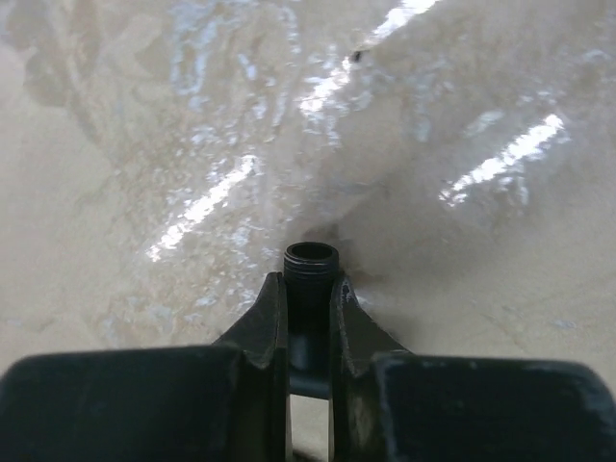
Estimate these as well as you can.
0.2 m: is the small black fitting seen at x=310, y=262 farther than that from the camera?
no

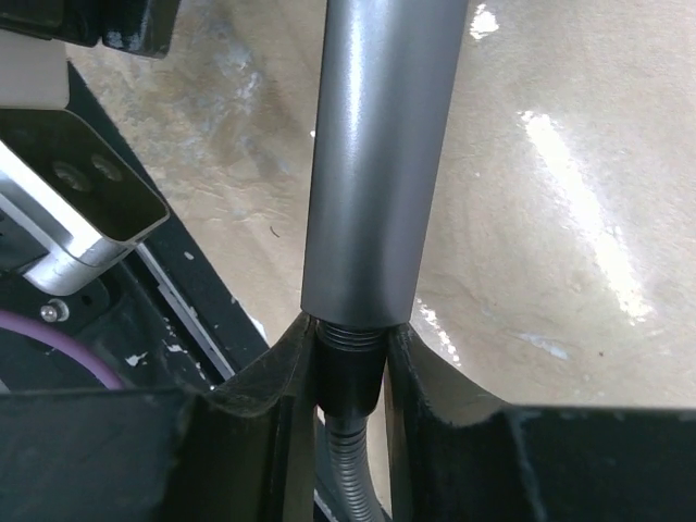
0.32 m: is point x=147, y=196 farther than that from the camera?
no

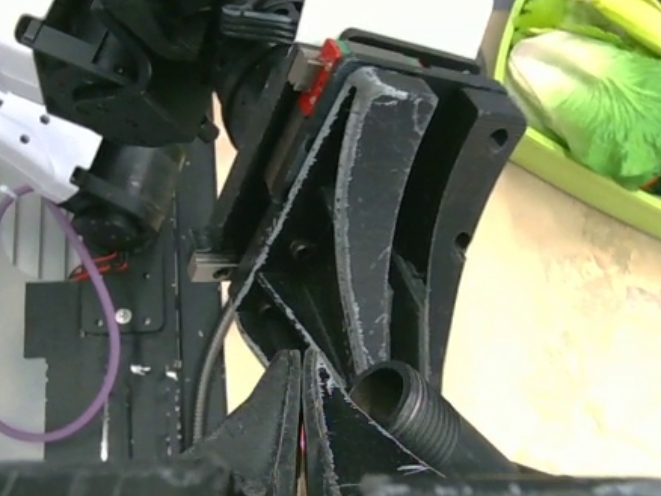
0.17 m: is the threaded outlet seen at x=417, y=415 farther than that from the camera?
no

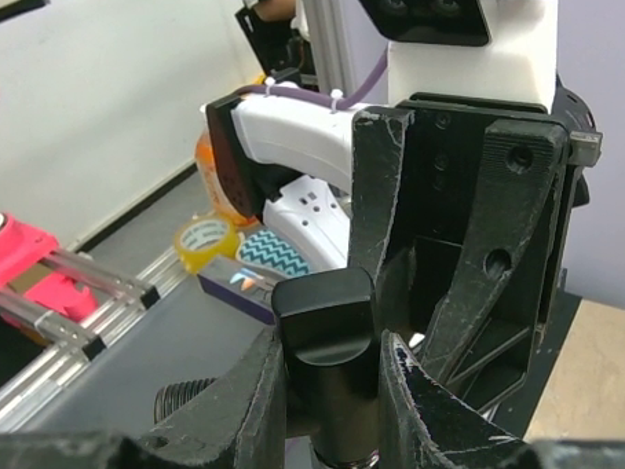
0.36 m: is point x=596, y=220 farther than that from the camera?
yes

